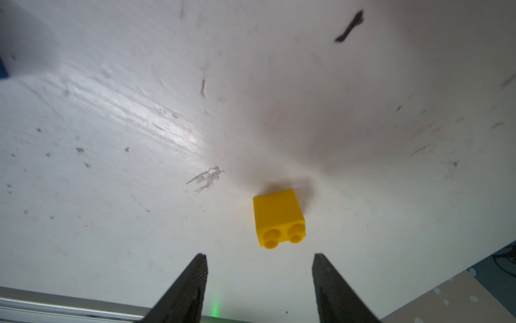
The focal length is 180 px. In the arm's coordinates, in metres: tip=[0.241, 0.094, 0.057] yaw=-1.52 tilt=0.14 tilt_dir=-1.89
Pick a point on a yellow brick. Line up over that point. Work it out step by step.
Yellow brick: pixel (278, 214)
Going straight down, the gripper lands at: (253, 218)
Offset right in the picture ≈ 0.017 m
Offset up in the picture ≈ 0.001 m
Picture right, in the arm's axes = (cos(yaw), sin(yaw)) = (cos(-1.52), sin(-1.52)) = (0.051, -0.999)
Picture up, in the arm's axes = (-sin(yaw), cos(yaw)) = (0.999, 0.051)
Move = offset right × picture right + offset up × picture up = 0.017 × (0.051, -0.999) + 0.001 × (0.999, 0.051) = (0.002, -0.017) m
Goal = tip + move = (0.241, 0.094) + (0.002, -0.017) = (0.243, 0.077) m
Distance to move = √(0.002² + (-0.017)²) = 0.017 m
Lined up already (within 0.02 m)? 0.017 < 0.02, so yes
